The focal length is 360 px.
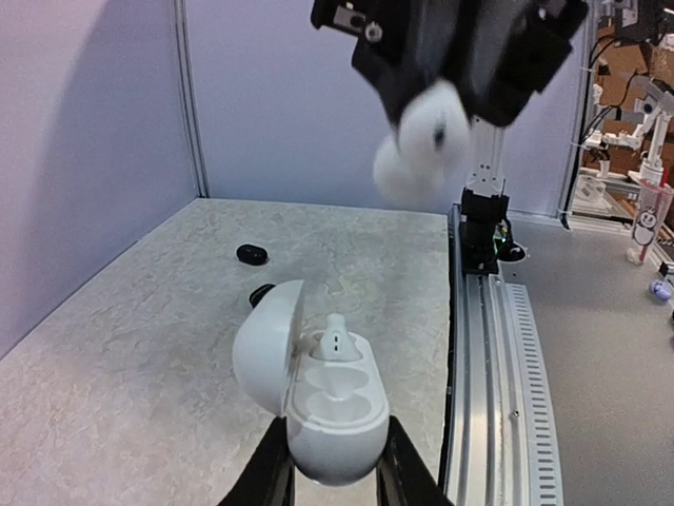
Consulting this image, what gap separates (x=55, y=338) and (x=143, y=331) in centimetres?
18.5

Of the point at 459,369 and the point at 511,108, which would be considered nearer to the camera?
the point at 511,108

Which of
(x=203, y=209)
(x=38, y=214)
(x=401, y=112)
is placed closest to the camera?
(x=401, y=112)

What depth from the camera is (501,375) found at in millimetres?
412

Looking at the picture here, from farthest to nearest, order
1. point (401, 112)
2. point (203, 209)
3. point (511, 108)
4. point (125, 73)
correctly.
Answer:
point (203, 209) → point (125, 73) → point (511, 108) → point (401, 112)

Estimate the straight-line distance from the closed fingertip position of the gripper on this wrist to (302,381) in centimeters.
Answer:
2.7

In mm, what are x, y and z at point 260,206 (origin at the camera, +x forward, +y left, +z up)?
(919, 191, 111)

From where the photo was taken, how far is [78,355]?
452mm

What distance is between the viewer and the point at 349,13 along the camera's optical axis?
0.128 metres

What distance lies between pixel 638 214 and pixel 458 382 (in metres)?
0.571

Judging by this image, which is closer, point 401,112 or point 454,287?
point 401,112

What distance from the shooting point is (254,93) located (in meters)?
0.867

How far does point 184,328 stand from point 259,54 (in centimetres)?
68.5

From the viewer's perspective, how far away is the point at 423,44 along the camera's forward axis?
2.41 inches

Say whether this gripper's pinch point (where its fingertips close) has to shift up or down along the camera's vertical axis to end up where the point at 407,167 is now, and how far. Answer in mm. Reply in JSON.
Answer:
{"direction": "up", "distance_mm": 67}

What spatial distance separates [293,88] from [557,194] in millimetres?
716

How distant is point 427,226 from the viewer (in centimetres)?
78.6

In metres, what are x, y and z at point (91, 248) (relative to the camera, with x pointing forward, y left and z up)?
(0.660, 0.529, 0.001)

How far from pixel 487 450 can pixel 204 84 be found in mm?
1030

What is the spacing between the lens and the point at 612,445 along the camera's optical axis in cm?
29.1

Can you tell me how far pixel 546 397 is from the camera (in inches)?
14.61

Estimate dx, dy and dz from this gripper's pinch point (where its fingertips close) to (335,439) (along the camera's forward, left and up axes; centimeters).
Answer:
(-2.5, 0.0, 1.3)

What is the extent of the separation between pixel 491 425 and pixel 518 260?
0.389 meters

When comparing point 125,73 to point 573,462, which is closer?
point 573,462

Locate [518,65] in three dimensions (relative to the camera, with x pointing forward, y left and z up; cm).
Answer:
(11.5, -7.2, 7.1)

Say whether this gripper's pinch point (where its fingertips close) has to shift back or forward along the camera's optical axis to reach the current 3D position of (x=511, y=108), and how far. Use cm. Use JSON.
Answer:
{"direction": "forward", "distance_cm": 3.5}

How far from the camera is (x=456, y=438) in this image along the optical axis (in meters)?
0.345
